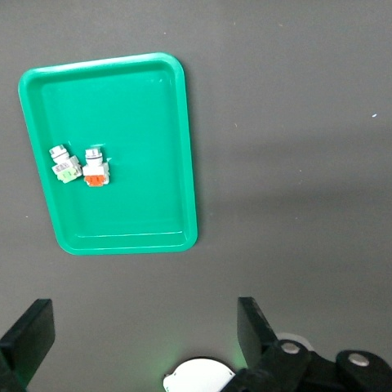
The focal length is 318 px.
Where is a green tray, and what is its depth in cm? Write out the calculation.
Pixel: (140, 107)
Opposite edges: (99, 60), (118, 253)
Apparent span = √((118 - 99)² + (253 - 60)²) = 194 px
Real span ≈ 33.0 cm
Distance from the camera = focal length × real span / apparent span = 318 × 33.0 / 194 = 54.1 cm
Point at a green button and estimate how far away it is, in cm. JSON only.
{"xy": [66, 164], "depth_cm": 53.9}
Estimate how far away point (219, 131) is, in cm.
51.4
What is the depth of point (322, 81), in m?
0.471
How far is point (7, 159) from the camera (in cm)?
57.6
